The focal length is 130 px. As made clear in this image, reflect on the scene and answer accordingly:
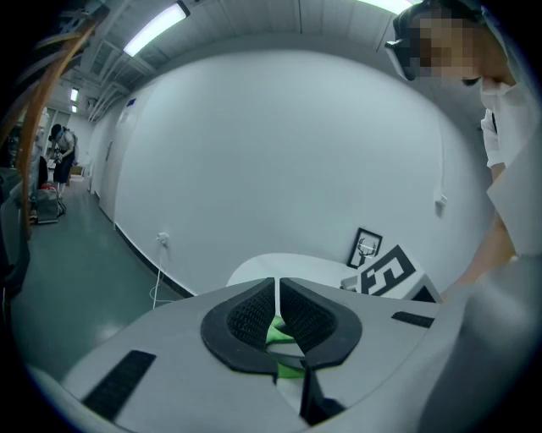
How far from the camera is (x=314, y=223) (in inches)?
25.17

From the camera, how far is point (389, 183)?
551mm

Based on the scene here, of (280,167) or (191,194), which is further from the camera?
(191,194)

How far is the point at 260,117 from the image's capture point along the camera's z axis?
0.655 m

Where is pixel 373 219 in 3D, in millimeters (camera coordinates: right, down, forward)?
(542, 22, 584)

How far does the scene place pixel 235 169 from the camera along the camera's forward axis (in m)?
0.699

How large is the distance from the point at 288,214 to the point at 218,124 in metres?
0.738

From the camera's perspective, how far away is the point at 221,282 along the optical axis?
0.743 metres

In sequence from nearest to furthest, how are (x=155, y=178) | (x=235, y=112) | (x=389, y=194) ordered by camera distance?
(x=389, y=194) → (x=235, y=112) → (x=155, y=178)

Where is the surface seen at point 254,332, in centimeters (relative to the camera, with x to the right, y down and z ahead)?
(-1.3, 8.4, 7.2)

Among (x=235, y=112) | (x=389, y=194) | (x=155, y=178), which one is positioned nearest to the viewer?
(x=389, y=194)

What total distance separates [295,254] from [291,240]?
12.3 centimetres

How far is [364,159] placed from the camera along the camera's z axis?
1.869ft

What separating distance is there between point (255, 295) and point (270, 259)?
1.221 feet

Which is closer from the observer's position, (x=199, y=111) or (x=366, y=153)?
(x=366, y=153)

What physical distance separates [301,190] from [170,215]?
0.922 metres

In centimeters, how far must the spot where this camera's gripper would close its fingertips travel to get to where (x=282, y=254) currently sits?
41.5

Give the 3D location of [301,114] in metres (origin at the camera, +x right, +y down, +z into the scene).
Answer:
(0.166, -0.577, 0.612)

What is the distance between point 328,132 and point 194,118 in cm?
94.3

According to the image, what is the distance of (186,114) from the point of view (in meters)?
0.751

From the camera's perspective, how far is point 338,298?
0.222 feet

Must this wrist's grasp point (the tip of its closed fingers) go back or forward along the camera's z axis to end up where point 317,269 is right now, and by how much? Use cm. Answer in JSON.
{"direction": "forward", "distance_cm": 35.8}

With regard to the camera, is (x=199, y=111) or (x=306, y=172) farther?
(x=199, y=111)

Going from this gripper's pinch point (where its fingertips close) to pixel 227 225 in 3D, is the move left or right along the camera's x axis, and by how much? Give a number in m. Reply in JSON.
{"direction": "left", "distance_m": 0.272}

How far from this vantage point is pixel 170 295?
0.805 meters

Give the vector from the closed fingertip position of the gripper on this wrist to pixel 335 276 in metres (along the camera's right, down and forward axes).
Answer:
(0.242, 0.188, 0.340)

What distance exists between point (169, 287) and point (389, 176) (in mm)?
1775
